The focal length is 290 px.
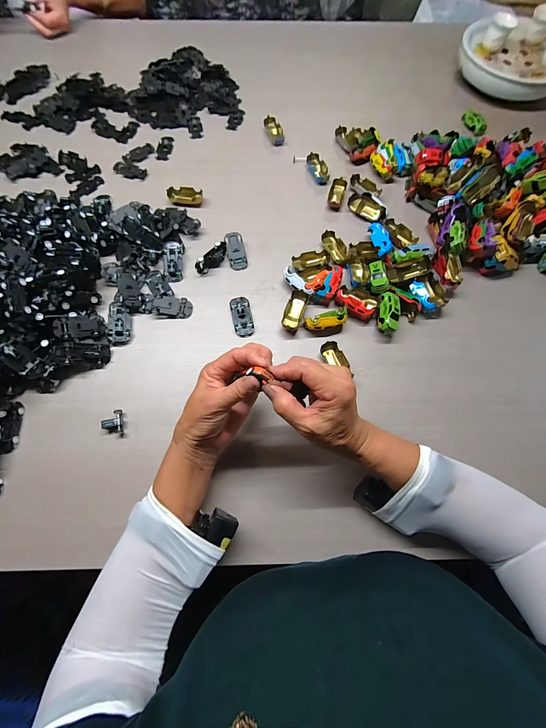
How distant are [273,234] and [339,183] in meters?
0.167

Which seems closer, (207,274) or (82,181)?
(207,274)

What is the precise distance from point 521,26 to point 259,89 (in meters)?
0.603

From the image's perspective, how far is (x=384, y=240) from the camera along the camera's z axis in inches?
18.86

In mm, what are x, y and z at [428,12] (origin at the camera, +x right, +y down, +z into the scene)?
(496, -1124, 923)

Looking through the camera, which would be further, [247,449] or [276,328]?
[276,328]

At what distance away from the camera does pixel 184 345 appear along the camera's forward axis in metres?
0.440

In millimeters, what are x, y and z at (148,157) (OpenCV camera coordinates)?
(-245, -408, 571)

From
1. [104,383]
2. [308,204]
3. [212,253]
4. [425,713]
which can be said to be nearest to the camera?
[425,713]

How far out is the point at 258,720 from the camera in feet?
0.530

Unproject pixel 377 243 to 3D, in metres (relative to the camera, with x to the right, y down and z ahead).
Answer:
(0.174, -0.202, 0.483)

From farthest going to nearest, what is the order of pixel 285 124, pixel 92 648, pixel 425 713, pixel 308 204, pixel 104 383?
pixel 285 124 > pixel 308 204 > pixel 104 383 > pixel 92 648 > pixel 425 713

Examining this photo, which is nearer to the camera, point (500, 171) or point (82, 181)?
point (500, 171)

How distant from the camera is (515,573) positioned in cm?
27.7

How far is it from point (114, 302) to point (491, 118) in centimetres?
83.5

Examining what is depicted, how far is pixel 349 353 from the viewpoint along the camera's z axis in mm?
432

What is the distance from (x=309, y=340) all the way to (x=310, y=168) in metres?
0.366

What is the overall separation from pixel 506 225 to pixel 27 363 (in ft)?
2.522

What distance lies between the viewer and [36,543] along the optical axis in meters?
0.355

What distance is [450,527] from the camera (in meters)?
0.301

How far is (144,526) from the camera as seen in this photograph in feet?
0.983

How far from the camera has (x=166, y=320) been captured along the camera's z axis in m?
0.452

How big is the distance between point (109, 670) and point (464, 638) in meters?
0.282
